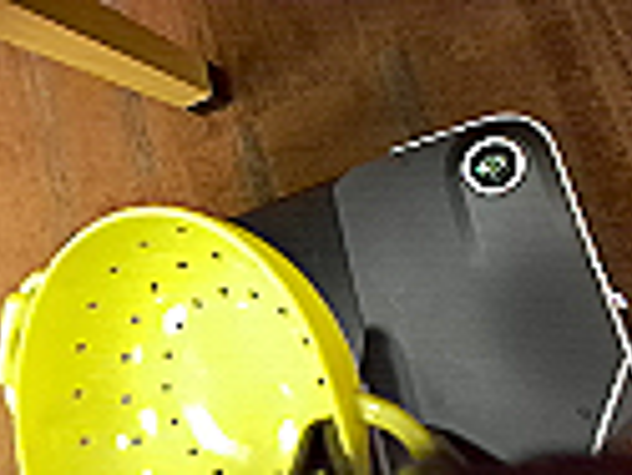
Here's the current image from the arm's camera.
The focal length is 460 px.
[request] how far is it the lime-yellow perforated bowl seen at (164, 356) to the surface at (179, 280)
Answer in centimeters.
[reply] Around 3.2cm, point to point.
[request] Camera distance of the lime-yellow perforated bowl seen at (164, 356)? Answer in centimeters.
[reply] Estimated at 17.8cm.
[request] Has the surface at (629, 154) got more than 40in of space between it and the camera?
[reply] No
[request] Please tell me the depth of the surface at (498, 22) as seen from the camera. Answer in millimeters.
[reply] Roughly 695mm from the viewpoint.
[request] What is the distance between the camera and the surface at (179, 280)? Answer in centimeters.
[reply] Roughly 17.2cm from the viewpoint.
